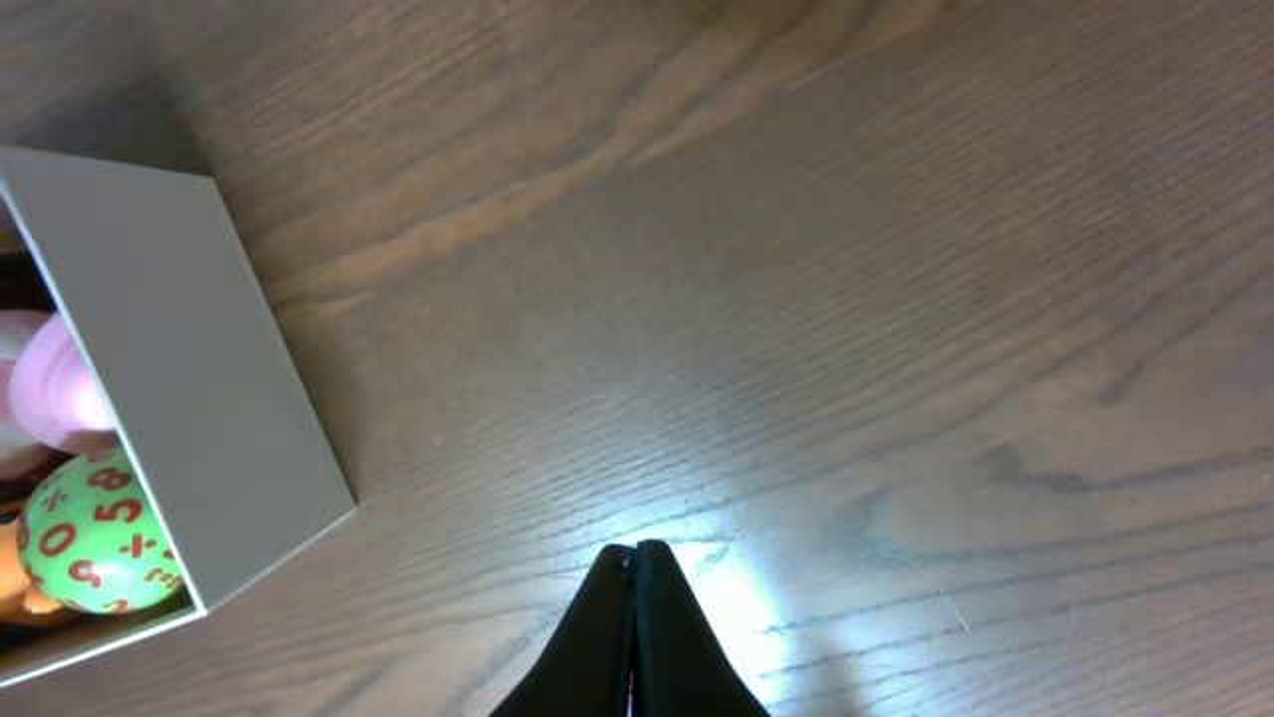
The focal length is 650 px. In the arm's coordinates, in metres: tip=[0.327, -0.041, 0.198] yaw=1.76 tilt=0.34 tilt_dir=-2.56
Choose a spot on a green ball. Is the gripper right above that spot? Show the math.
Green ball: at (94, 548)
Where the gripper would land: (694, 379)
Offset right in the picture ≈ -0.223 m
Offset up in the picture ≈ -0.056 m
Picture right, in the arm's axes = (cos(yaw), sin(yaw)) = (cos(1.76), sin(1.76)) = (-0.188, 0.982)
Picture up, in the arm's axes = (-sin(yaw), cos(yaw)) = (-0.982, -0.188)
Move = offset right * picture right + offset up * picture up = -0.223 * (-0.188, 0.982) + (-0.056) * (-0.982, -0.188) = (0.097, -0.208) m
Target = tip + move = (0.327, -0.041) + (0.097, -0.208) = (0.424, -0.249) m
Length of the move = sqrt(0.097^2 + (-0.208)^2) = 0.230 m
Lined up (within 0.02 m)? 0.230 >= 0.02, so no
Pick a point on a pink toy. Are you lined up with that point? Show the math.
Pink toy: at (60, 409)
Where the gripper would land: (694, 379)
Offset right in the picture ≈ -0.238 m
Offset up in the picture ≈ -0.003 m
Picture right, in the arm's axes = (cos(yaw), sin(yaw)) = (cos(1.76), sin(1.76)) = (-0.188, 0.982)
Picture up, in the arm's axes = (-sin(yaw), cos(yaw)) = (-0.982, -0.188)
Move = offset right * picture right + offset up * picture up = -0.238 * (-0.188, 0.982) + (-0.003) * (-0.982, -0.188) = (0.048, -0.233) m
Target = tip + move = (0.327, -0.041) + (0.048, -0.233) = (0.375, -0.274) m
Length of the move = sqrt(0.048^2 + (-0.233)^2) = 0.238 m
Lined up (within 0.02 m)? 0.238 >= 0.02, so no
